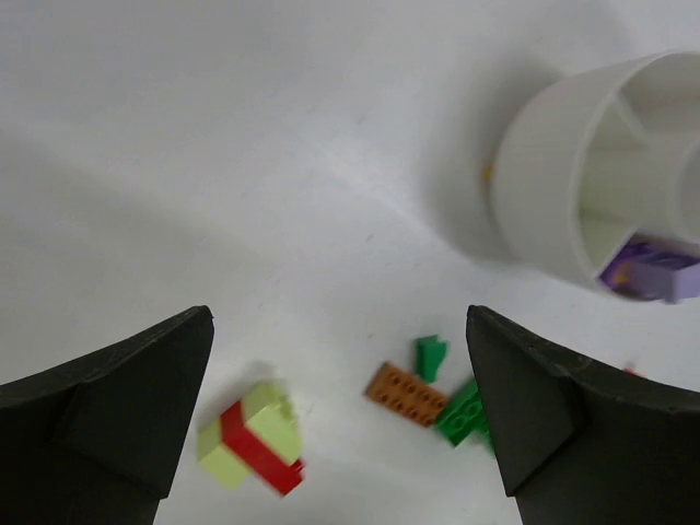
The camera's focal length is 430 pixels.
(1) Is the gripper's left side, from the camera's view, the side facing the pale yellow-green brick at <268, 410>?
Solution: yes
(2) If a cursor that belongs on the pale yellow-green brick at <268, 410> sat on the orange-brown brick at <395, 388> instead, which way would it be off, right or left?
Solution: right
